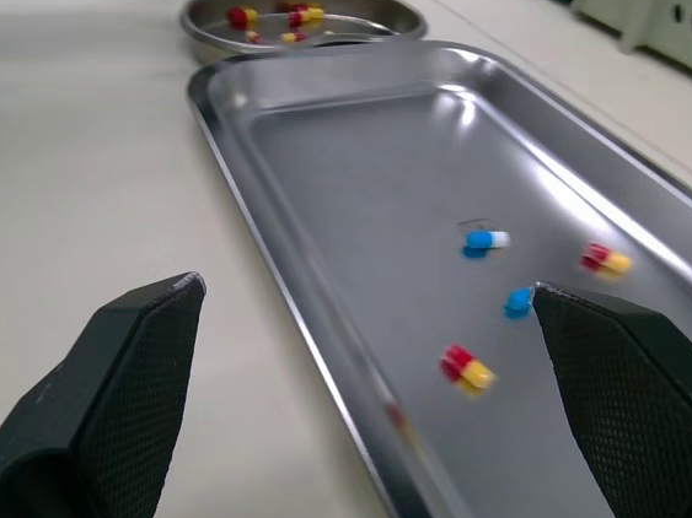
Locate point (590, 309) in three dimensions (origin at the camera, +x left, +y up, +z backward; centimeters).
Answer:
(-4.2, -0.9, -8.3)

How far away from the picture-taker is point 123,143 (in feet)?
0.805

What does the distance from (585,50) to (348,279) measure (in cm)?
37.2

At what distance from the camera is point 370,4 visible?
0.390m

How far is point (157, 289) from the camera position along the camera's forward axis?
87 mm

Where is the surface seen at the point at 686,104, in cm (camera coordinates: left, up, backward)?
(-26.4, 12.0, -37.3)

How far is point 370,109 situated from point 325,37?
0.100 m

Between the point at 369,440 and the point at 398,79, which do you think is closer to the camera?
the point at 369,440

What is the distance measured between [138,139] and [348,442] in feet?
0.628

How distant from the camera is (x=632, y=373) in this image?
71 mm

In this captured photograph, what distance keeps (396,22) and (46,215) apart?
0.303 m

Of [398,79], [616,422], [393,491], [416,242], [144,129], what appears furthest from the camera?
[398,79]

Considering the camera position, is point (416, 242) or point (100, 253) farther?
point (416, 242)

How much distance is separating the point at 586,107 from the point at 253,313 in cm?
30.0

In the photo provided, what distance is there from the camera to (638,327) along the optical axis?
0.073 metres

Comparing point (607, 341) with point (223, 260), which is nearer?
point (607, 341)

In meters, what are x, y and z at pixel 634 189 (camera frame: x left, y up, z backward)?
(-0.148, 0.035, -0.246)

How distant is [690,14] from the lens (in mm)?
390

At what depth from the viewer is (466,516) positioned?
0.139 m

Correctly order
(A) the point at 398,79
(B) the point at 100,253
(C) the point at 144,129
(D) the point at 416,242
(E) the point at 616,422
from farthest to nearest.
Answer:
(A) the point at 398,79 > (C) the point at 144,129 > (D) the point at 416,242 > (B) the point at 100,253 > (E) the point at 616,422

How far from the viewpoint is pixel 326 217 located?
223 millimetres

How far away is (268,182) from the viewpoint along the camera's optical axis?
0.772 feet

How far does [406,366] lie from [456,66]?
0.232 m
